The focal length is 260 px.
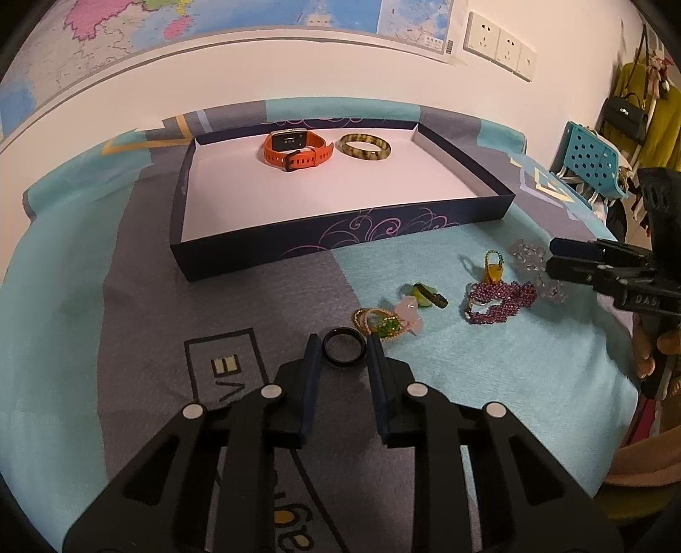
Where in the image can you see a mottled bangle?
(364, 148)

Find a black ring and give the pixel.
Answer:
(345, 348)

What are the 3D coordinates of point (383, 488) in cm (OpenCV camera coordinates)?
(1.8, 9.5, 8.6)

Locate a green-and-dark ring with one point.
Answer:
(428, 296)

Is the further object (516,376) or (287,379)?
(516,376)

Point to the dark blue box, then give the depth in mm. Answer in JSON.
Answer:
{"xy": [331, 243], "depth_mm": 171}

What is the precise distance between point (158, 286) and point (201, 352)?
0.193ft

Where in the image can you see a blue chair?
(590, 164)

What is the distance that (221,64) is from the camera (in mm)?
228

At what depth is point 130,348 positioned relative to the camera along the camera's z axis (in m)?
0.109

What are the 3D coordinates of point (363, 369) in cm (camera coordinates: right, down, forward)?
(1.1, 4.8, 12.6)

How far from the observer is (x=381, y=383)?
0.084 m

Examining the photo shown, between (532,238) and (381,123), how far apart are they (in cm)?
23.4

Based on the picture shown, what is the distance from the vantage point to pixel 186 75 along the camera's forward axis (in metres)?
0.217

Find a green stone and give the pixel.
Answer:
(382, 329)

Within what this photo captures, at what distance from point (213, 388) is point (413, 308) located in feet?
0.374

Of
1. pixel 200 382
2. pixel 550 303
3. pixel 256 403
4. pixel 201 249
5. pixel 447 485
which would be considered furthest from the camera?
pixel 550 303

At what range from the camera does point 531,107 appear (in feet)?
1.431

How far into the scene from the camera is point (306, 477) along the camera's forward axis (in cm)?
8.7

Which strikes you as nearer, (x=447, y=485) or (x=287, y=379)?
(x=447, y=485)

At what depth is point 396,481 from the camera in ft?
0.291

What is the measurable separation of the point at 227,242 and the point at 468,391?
15.7 cm

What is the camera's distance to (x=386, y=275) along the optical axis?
0.168 meters
